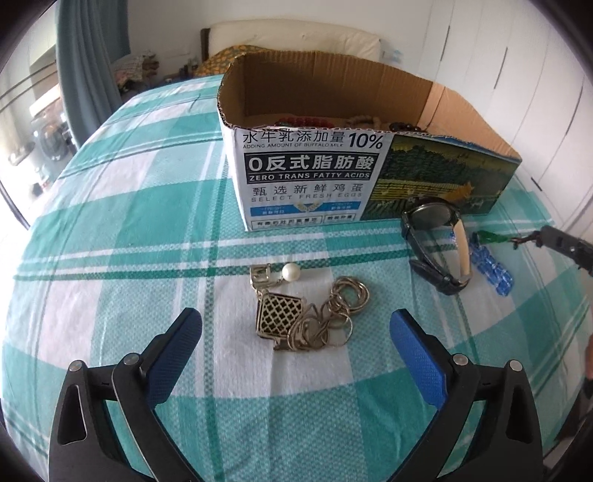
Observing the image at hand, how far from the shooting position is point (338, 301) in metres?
0.128

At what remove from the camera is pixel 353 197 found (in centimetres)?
14.8

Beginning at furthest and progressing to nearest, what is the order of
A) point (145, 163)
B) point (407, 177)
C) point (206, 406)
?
point (145, 163) → point (407, 177) → point (206, 406)

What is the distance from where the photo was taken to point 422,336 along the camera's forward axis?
0.078 metres

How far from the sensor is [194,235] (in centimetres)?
15.6

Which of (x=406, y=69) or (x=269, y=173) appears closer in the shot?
(x=269, y=173)

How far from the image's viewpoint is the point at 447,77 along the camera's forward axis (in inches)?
58.24

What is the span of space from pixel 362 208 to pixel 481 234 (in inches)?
5.75

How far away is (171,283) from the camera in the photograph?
13.3 cm

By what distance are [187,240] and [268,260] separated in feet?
0.205

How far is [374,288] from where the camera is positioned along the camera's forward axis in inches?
5.55

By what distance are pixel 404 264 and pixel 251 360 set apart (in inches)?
4.78

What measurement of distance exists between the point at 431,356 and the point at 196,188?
0.202 m

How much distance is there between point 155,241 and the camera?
15.1 centimetres

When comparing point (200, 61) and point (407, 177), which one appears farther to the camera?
point (200, 61)

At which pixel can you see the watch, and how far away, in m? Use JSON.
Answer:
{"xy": [437, 244], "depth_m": 0.166}

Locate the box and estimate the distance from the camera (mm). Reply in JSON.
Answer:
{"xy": [311, 182], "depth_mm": 132}

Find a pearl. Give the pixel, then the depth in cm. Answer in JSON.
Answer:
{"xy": [291, 272], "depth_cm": 13.5}

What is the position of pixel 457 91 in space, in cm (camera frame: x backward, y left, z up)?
(-142.9, -161.9, 153.0)

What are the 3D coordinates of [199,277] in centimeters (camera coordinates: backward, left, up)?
(-13.7, 6.1, -2.1)

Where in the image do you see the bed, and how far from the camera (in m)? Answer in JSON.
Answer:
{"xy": [111, 237], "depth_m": 0.148}

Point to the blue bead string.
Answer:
[493, 267]
